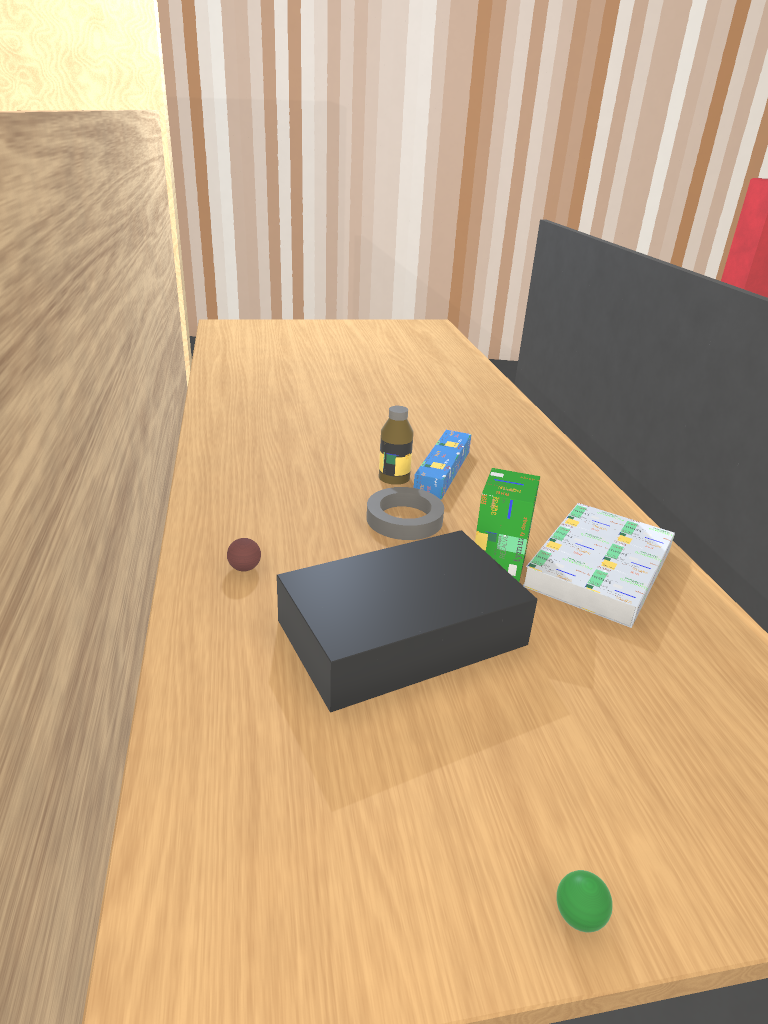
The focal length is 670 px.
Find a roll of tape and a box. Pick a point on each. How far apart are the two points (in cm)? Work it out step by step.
Roll of tape: pixel (401, 525), depth ≈ 93.4 cm
Box: pixel (401, 616), depth ≈ 69.4 cm
Gap in the image plane ≈ 8.9 cm
Depth gap = 93.4 - 69.4 = 24.0 cm
Straight-line distance = √(gap in the image plane² + depth gap²) = √(8.9² + 24.0²) = 25.6 cm
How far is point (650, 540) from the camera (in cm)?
91.7
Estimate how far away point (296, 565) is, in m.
0.88
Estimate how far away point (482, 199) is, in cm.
352.5
